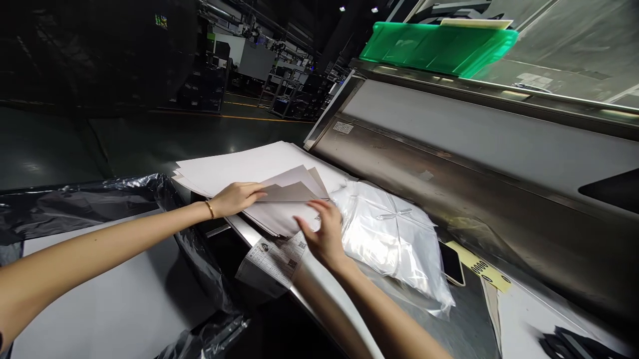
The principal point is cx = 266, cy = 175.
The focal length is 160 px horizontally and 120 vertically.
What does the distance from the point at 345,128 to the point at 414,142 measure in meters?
0.23

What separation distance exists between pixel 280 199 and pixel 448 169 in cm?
58.8

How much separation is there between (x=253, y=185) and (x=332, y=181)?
1.254 feet

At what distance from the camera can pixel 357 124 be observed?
58.6cm

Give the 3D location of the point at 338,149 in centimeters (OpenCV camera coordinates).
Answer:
(30.5, -14.9, 67.1)

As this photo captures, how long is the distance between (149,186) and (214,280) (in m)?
0.40

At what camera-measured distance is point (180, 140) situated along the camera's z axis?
1.86 meters

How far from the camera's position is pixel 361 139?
0.59 metres

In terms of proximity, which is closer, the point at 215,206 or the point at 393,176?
the point at 215,206

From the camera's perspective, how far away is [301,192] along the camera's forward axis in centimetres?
29.4

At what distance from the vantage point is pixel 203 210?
229mm

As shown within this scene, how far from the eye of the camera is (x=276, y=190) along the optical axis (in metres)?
0.28

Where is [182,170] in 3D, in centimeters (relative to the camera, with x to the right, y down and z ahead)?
(-20.1, -1.7, 37.7)

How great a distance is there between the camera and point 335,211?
252mm

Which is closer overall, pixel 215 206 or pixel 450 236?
pixel 215 206

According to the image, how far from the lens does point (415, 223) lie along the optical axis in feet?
1.31

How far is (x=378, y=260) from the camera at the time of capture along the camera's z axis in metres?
0.32

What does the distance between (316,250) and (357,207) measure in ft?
0.79

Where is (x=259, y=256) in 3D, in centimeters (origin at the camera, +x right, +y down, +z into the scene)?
(-1.4, 18.8, 27.7)

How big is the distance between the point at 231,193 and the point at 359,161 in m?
0.60
